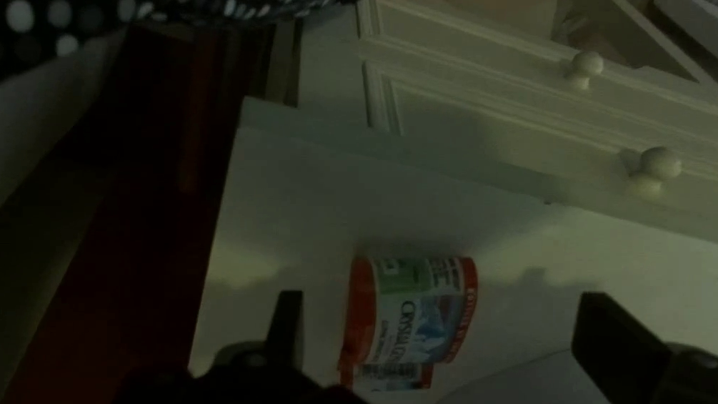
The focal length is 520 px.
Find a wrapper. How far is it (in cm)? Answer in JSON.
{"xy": [411, 311], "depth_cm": 17.8}
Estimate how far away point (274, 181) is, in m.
0.164
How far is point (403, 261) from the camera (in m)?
0.181
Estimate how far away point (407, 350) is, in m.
0.193
